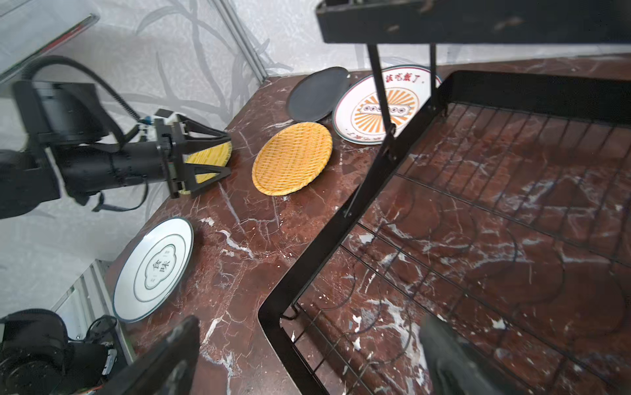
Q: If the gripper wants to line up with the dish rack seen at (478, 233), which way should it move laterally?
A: right
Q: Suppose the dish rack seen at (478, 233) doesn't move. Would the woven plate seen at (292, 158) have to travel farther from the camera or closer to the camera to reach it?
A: closer
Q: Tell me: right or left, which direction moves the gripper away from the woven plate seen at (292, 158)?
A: right
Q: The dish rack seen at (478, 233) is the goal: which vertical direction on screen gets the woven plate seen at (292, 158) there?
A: down
